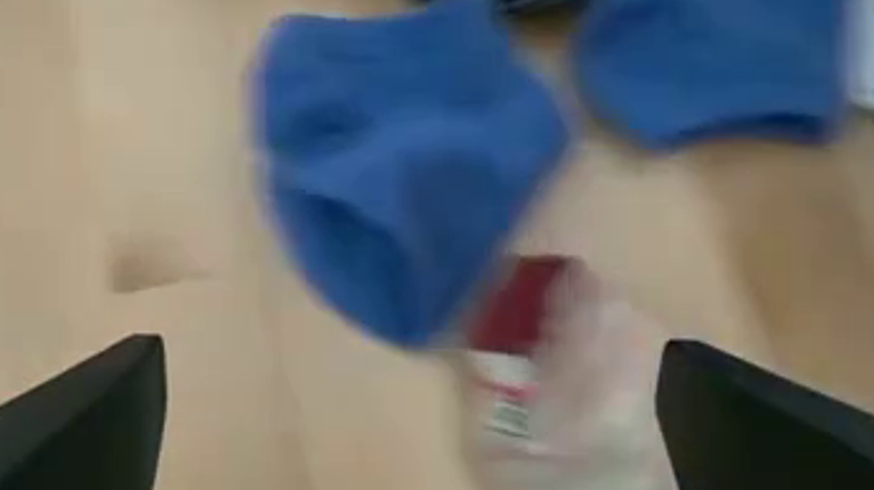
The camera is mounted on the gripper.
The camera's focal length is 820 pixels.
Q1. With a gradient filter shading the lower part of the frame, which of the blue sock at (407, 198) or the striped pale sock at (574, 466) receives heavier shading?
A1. the striped pale sock

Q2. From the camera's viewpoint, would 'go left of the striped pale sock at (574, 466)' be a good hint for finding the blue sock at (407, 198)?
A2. yes

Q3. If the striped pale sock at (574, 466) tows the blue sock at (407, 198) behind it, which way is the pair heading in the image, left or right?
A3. right

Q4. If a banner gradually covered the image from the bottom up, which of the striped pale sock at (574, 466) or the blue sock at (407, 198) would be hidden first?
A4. the striped pale sock

